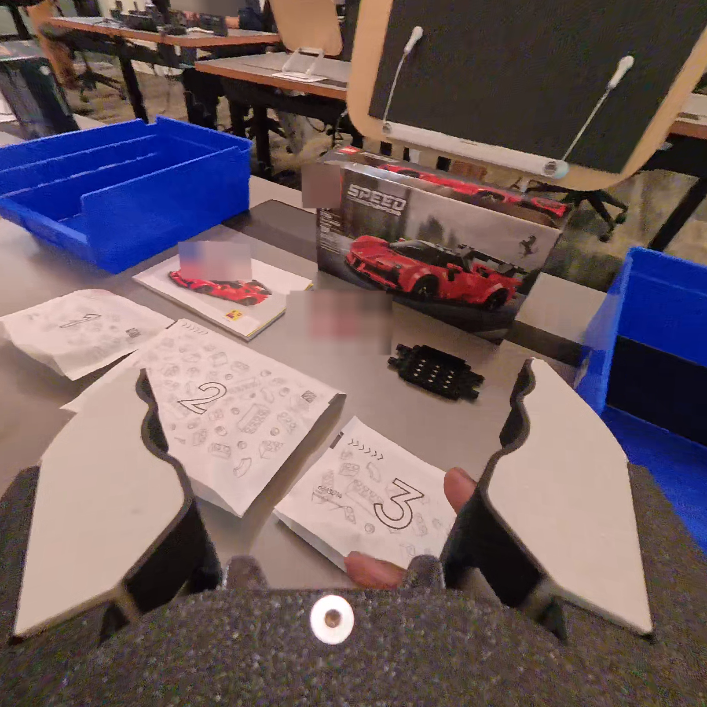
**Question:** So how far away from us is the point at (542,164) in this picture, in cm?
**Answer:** 38.3 cm

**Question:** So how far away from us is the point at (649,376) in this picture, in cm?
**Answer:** 32.8 cm

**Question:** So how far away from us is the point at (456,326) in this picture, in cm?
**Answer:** 43.8 cm

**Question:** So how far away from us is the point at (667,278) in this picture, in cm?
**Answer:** 39.9 cm

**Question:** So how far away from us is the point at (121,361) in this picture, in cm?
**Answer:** 34.9 cm

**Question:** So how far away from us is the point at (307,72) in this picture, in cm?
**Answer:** 169.0 cm

